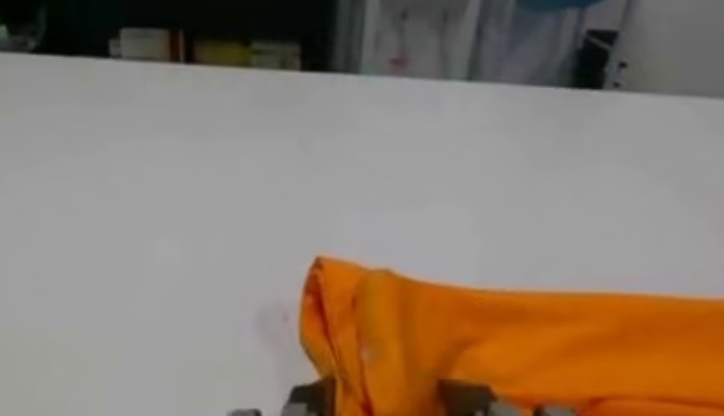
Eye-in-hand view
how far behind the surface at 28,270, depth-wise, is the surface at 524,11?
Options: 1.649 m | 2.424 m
1.649 m

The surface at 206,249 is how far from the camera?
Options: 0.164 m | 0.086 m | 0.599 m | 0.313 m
0.313 m

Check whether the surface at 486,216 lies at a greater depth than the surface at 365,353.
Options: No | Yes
Yes

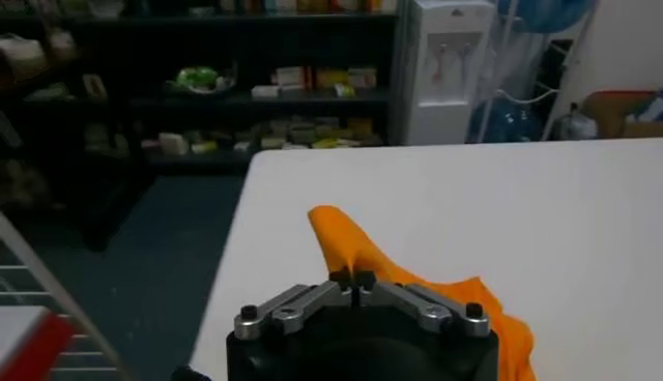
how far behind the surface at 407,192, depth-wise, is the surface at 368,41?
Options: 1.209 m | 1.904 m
1.209 m

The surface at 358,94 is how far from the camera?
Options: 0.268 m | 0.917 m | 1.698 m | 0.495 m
1.698 m

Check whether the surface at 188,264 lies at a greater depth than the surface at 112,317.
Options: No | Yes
Yes

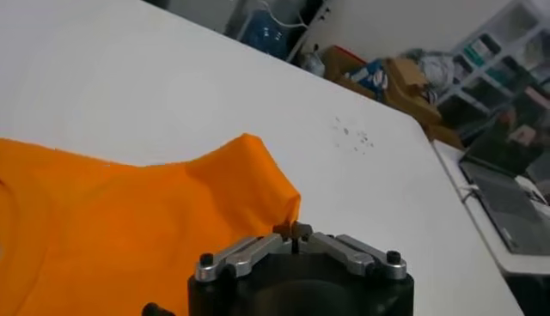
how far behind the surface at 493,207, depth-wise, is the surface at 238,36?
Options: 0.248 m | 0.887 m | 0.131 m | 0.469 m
0.887 m

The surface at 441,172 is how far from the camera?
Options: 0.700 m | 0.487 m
0.700 m

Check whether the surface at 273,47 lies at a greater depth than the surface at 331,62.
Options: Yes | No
No

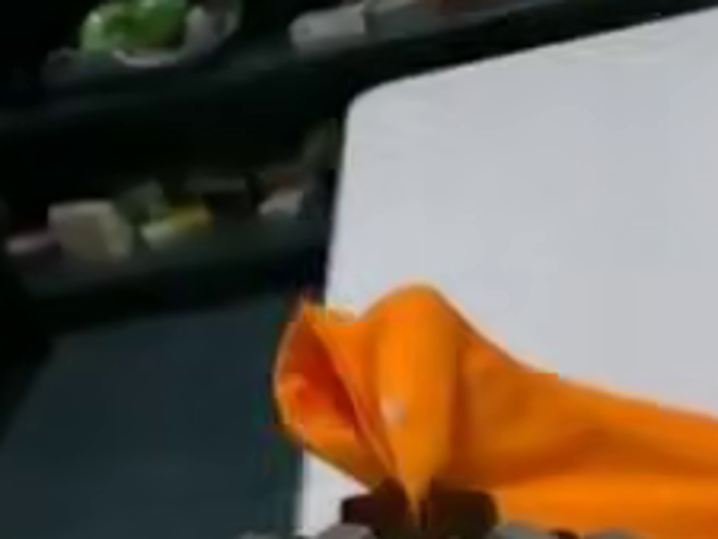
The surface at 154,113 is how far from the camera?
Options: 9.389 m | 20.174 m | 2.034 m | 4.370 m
2.034 m

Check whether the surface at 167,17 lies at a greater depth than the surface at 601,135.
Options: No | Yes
Yes

